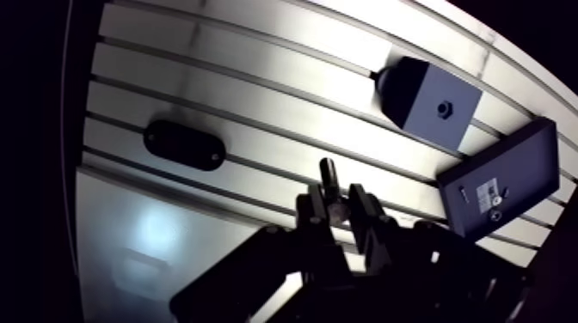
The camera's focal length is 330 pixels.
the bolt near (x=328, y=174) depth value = 0.19 m.
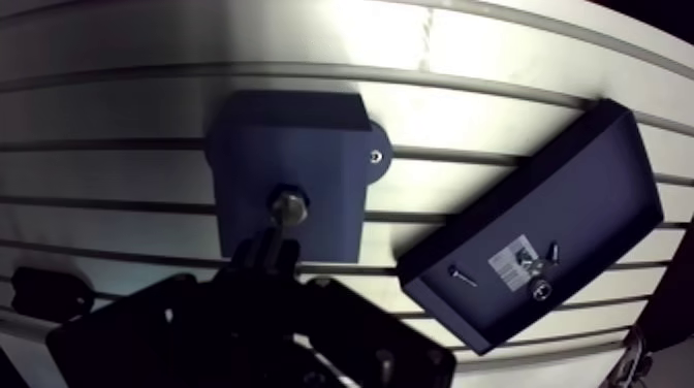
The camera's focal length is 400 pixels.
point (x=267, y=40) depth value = 0.22 m.
